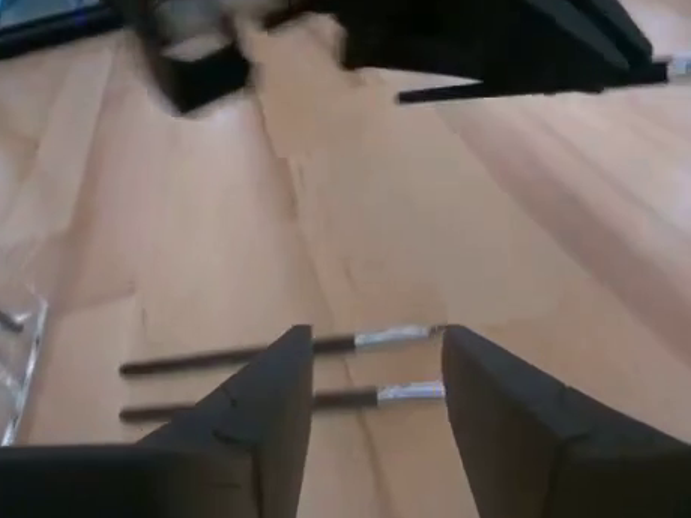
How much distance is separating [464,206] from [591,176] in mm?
70

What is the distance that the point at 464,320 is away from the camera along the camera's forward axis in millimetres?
207

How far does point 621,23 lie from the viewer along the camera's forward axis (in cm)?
12.9

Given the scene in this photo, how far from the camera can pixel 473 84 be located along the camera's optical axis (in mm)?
151

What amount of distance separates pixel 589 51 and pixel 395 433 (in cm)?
13.4

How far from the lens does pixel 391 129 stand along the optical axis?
1.065ft

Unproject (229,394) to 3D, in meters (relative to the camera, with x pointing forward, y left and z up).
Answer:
(0.070, 0.017, -0.019)

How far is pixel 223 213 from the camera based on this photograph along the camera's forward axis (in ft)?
0.943

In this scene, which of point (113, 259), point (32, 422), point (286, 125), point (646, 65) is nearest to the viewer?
point (646, 65)

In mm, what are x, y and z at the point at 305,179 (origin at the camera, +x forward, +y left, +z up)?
(300, 25, 49)

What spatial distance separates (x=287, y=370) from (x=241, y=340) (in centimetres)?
14.4

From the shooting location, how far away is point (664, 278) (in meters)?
0.207

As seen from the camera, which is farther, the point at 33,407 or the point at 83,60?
the point at 83,60

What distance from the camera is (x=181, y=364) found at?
211 millimetres

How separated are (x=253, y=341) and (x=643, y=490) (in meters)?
0.182

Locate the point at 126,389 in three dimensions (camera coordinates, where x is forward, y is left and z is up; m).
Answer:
(0.207, 0.094, -0.056)

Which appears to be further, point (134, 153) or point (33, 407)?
point (134, 153)

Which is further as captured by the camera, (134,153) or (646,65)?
(134,153)

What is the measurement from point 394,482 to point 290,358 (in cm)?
10.2

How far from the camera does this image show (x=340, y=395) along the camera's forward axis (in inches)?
7.45

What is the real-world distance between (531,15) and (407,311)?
0.125m

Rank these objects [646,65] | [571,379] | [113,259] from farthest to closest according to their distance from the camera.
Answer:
[113,259] > [571,379] > [646,65]

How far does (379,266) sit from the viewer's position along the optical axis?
0.237 m
